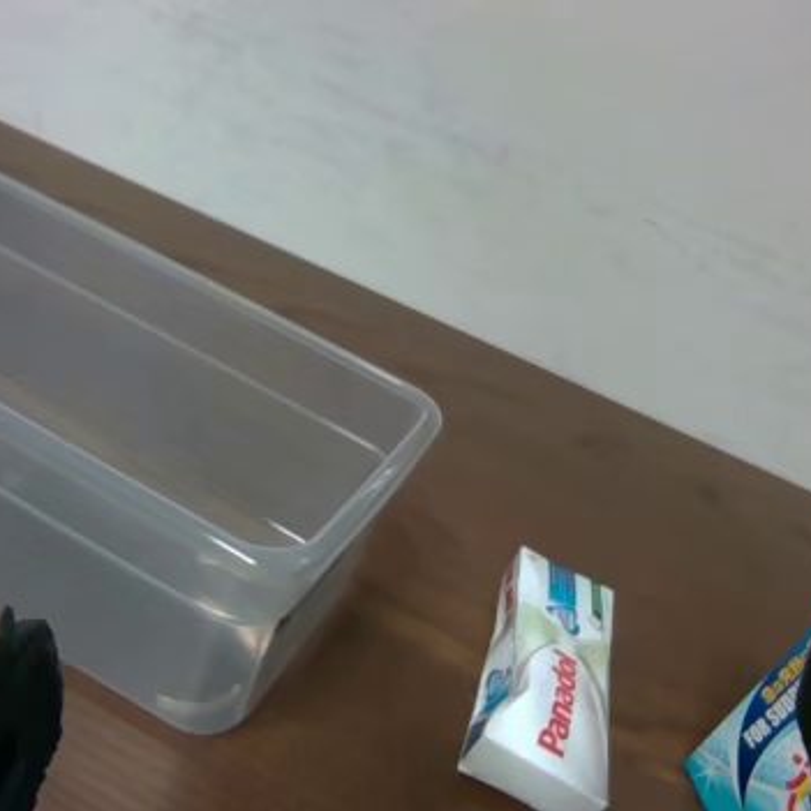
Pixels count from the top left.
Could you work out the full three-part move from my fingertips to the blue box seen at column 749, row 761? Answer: 0.123 m right, then 0.170 m down, then 0.135 m forward
